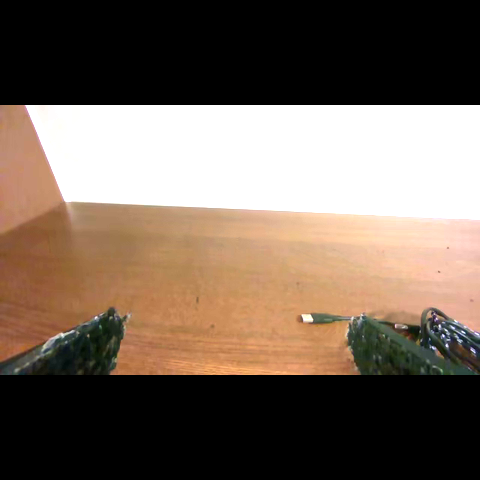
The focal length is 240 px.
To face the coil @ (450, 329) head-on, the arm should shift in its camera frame down.
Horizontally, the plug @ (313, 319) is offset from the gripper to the right.
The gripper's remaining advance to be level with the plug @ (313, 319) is 17.0 centimetres.
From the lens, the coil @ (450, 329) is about 27.7 centimetres away.
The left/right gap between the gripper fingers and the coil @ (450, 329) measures 24.2 centimetres right.
